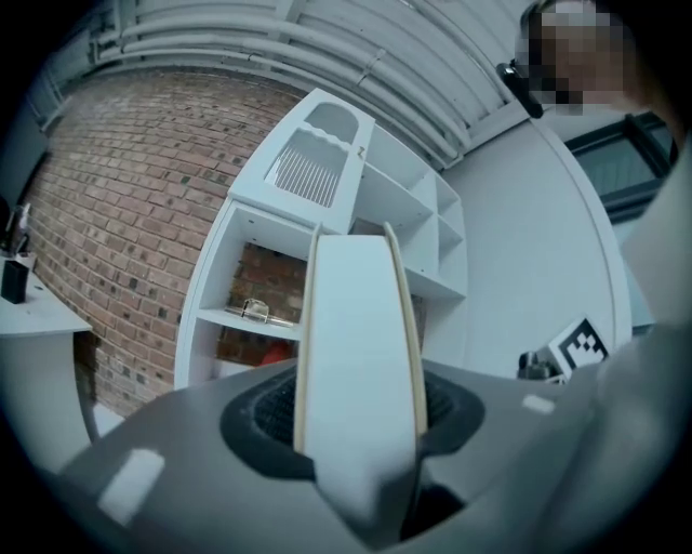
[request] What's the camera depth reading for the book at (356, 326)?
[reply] 3.1 inches, roughly.
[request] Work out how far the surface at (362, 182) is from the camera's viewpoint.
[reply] Approximately 23.4 inches.
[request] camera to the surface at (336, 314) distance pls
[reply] Its depth is about 3.2 inches.
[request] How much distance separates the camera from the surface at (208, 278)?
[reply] Somewhere near 10.8 inches.
